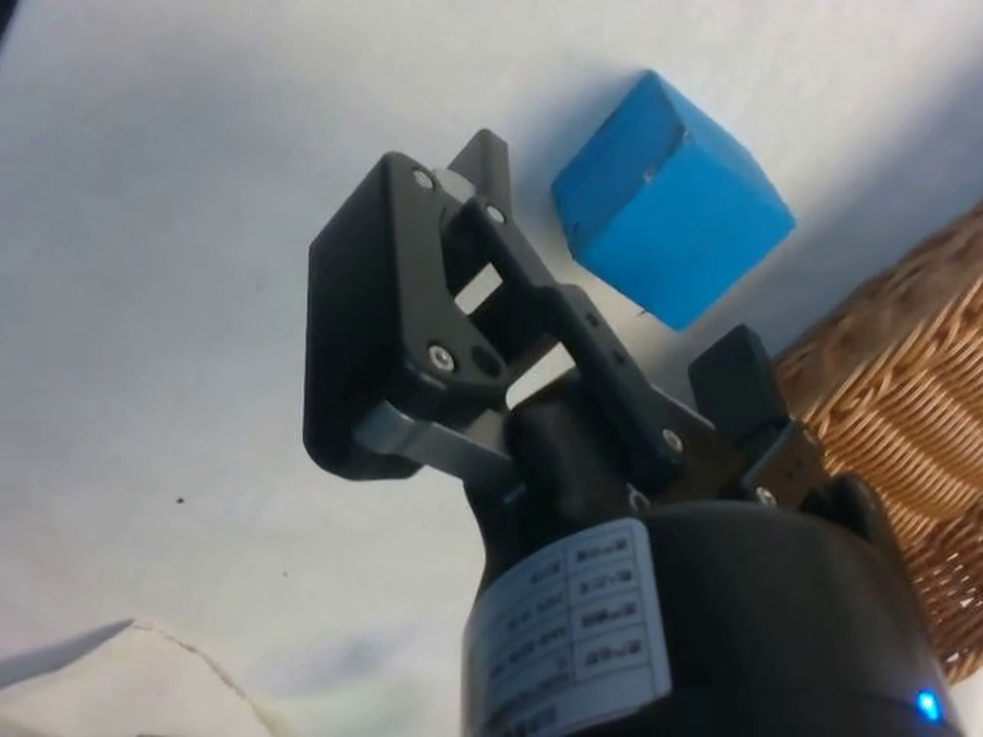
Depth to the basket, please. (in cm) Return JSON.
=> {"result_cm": 39.7}
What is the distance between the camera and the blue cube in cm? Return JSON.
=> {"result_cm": 27.4}
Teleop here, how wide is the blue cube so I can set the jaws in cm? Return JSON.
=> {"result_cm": 6.7}
